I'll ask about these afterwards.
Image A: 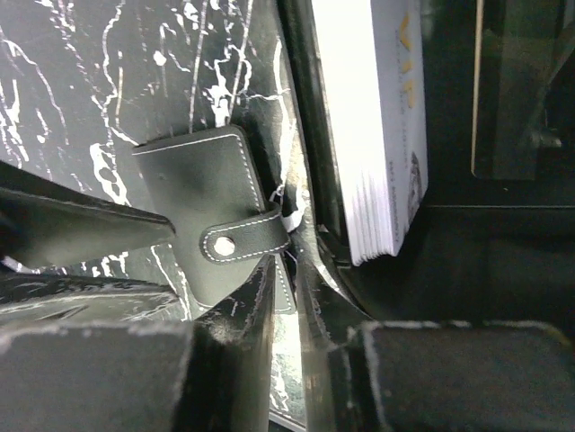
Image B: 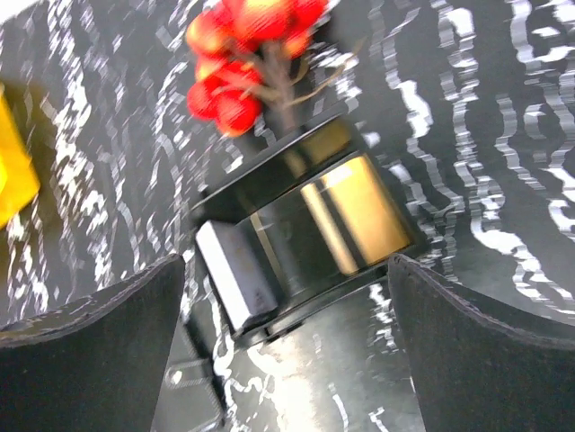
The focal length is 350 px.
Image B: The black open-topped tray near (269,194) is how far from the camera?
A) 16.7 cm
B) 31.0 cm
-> B)
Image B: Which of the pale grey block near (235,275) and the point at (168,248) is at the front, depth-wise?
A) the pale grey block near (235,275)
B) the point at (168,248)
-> A)
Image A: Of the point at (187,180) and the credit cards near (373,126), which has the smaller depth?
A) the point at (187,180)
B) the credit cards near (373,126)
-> B)
